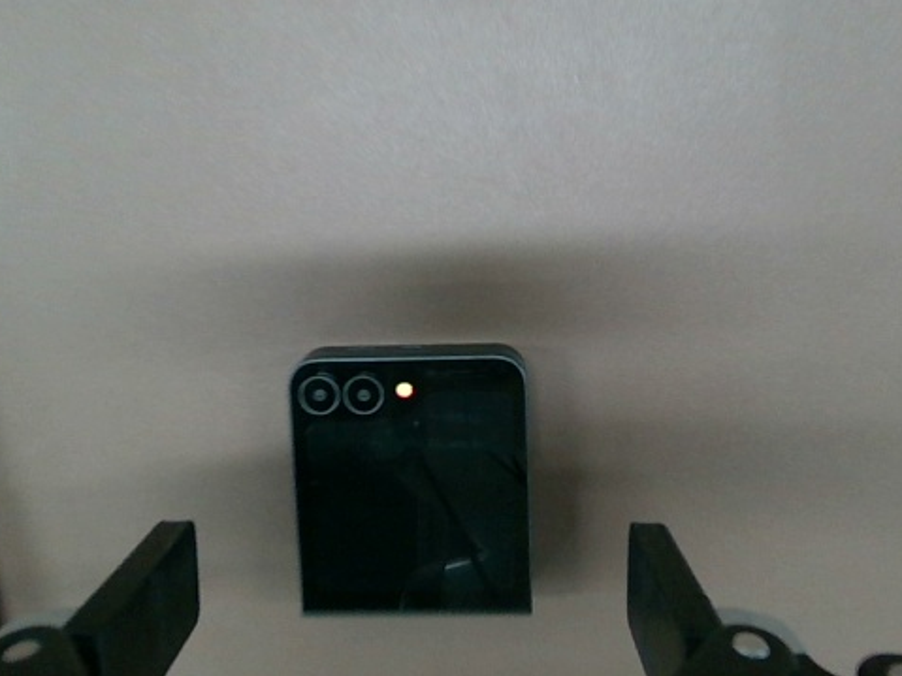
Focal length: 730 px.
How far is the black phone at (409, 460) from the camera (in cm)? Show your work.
Actual size: about 8.0 cm
Edge pixels: (407, 345), (413, 610)
Size in the image = sqrt((413 - 407)^2 + (610 - 345)^2) = 265 px
Depth = focal length * actual size / size in the image = 730 * 8.0 / 265 = 22.0 cm
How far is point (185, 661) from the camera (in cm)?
24.4
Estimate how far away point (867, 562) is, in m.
0.23
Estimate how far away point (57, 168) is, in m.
0.22
